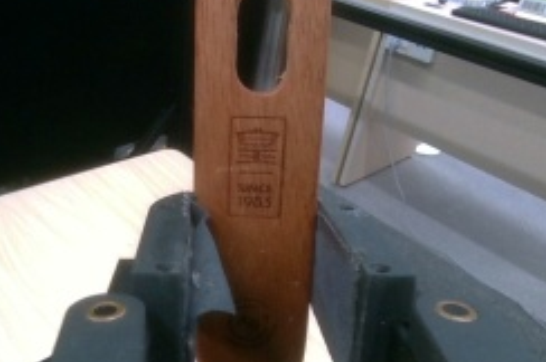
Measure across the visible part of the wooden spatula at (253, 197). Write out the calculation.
Physical size ≈ 2.2 cm
Opposite edges: (197, 196), (313, 200)
Apparent size = sqrt((313 - 197)^2 + (200 - 196)^2) = 116 px
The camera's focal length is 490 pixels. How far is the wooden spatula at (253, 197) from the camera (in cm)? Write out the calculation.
Distance from the camera = focal length * physical size / apparent size = 490 * 2.2 / 116 = 9.3 cm
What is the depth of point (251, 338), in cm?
9.6
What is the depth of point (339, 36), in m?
1.73
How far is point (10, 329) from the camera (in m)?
0.50
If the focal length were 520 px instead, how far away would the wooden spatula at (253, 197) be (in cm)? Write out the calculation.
Distance from the camera = focal length * physical size / apparent size = 520 * 2.2 / 116 = 9.9 cm
